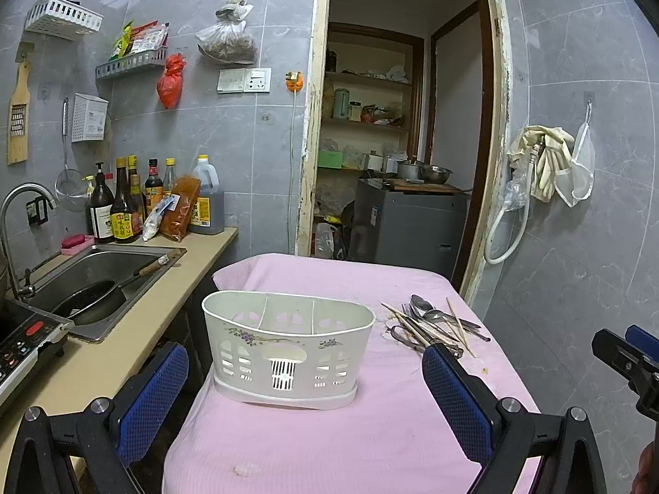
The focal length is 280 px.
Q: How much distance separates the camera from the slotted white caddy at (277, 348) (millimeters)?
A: Around 278 mm
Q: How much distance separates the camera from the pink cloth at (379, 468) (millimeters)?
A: Around 239 mm
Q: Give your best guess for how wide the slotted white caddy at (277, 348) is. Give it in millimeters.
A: Around 173 mm
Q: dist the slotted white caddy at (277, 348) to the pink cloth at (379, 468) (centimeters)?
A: Around 18 cm
